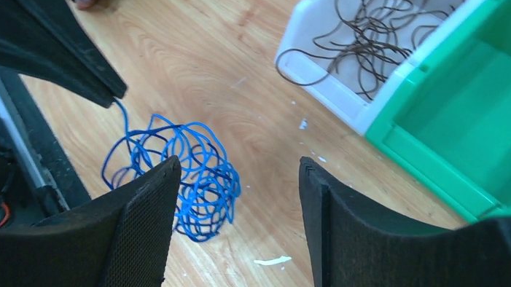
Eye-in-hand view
Question: Is the green plastic bin near (467, 127) to be moved right or left in the image to line up with the gripper, which stays still?
Answer: Left

Question: If the gripper travels 23 centimetres the way it's pointing, do its fingertips pass the point level with the green plastic bin near (467, 127)?
Answer: Yes

